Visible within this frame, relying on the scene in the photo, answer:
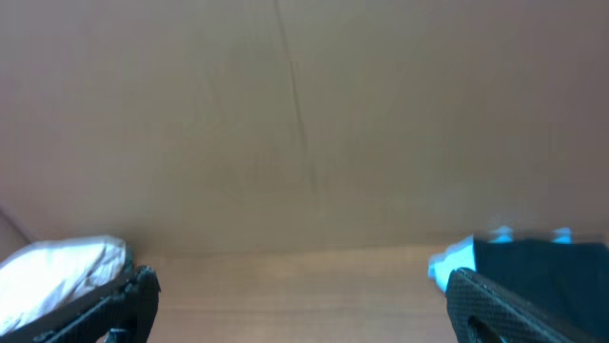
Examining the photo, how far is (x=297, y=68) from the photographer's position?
19.34 inches

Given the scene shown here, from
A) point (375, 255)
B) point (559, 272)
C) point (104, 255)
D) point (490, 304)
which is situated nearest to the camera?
point (490, 304)

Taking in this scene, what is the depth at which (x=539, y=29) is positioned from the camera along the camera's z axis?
41.8 centimetres

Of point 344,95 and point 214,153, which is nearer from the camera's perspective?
point 344,95

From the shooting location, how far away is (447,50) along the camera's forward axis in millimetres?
448

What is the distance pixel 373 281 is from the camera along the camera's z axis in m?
0.577

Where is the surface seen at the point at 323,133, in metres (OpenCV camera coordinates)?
(0.038, -0.064, 0.547)

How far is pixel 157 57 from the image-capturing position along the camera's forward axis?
51.5 centimetres

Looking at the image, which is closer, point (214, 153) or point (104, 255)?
point (214, 153)

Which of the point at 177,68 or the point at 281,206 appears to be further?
the point at 281,206

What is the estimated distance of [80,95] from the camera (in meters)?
0.578

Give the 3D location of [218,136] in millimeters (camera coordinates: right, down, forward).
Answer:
(-156, -63, 580)

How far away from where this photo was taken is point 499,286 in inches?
3.02

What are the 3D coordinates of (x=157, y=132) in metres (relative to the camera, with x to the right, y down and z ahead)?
(-0.280, -0.072, 0.597)

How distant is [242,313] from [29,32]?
0.619m

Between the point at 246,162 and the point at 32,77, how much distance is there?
1.405ft

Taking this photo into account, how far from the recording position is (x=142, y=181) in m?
0.670

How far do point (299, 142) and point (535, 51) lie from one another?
37.8cm

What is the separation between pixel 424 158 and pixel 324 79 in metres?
0.225

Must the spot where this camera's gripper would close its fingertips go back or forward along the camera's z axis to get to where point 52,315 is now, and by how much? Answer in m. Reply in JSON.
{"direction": "back", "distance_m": 0.032}

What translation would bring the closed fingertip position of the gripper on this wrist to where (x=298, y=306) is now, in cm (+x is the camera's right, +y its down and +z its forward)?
(-0.6, 21.3, 46.6)

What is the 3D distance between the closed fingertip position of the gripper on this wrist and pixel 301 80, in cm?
44.4

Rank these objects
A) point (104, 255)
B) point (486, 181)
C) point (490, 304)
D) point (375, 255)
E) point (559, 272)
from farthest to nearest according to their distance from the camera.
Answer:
point (104, 255) → point (375, 255) → point (486, 181) → point (559, 272) → point (490, 304)

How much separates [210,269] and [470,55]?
0.655 metres

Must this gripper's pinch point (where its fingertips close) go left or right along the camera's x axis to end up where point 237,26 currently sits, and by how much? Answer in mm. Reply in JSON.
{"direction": "left", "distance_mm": 98}

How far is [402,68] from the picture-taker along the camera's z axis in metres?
0.470

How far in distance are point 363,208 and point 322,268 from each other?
15.2 centimetres
